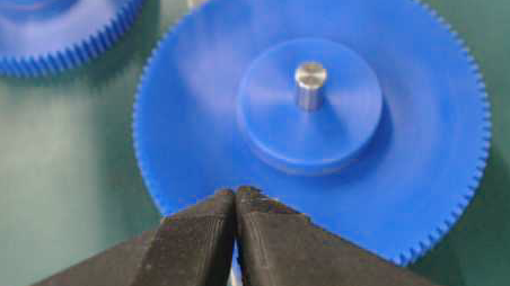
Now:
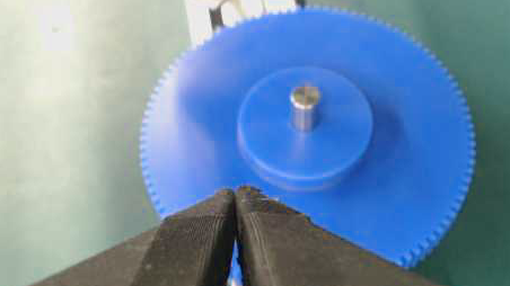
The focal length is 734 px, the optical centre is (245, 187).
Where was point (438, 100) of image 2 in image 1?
[452, 78]
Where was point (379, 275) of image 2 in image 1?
on the gripper
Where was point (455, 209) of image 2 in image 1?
[467, 198]
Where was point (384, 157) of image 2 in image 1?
[393, 139]
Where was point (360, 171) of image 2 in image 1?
[367, 155]
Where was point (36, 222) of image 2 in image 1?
[23, 197]
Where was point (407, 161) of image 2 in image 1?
[418, 144]
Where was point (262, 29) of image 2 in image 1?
out of view
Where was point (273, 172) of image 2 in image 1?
[275, 156]
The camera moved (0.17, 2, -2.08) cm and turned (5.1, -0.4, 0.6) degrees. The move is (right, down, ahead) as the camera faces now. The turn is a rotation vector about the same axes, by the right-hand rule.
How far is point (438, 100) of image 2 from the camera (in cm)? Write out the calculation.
In image 1: (452, 78)
Lens distortion: small
Corrected for the turn = (452, 78) rotated by (-5.1, 0.4, -0.6) degrees = (455, 142)
Parallax in y = 142 - 100 = 42 px
Pixels from centre = 142 - 187 = -45 px
Depth = (focal length * move down - pixels from centre * move ahead) / parallax = (734 * 2 - (-45) * (-2.08)) / 42 = (1468 - 93.6) / 42 = 1374.4 / 42 = 32.7 cm
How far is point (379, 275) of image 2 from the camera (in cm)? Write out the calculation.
In image 1: it moves with the camera, so can't triangulate
Estimated depth ~ 9.3 cm
